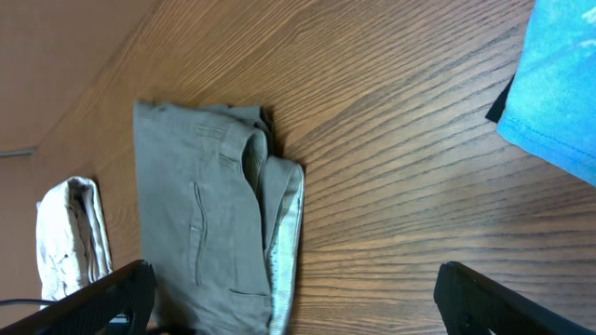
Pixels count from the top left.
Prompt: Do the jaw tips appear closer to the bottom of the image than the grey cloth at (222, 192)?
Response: Yes

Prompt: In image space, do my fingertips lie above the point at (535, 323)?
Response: Yes

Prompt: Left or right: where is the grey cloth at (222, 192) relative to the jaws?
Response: Left

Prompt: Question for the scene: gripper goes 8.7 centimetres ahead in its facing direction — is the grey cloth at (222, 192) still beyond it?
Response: Yes

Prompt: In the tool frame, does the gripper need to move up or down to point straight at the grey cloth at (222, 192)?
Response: Down

